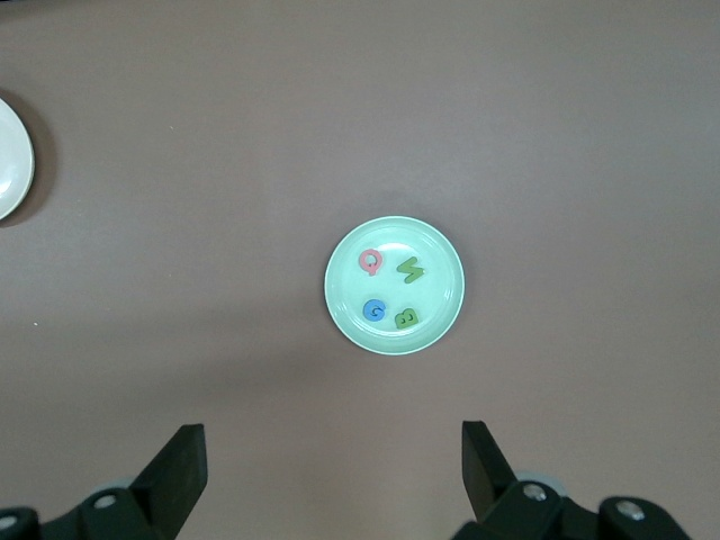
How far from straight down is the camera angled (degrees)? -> 5
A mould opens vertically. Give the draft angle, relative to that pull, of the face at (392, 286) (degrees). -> 89
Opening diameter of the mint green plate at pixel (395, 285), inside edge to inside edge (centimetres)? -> 18.4
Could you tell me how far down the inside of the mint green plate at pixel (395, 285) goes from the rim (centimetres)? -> 2.0
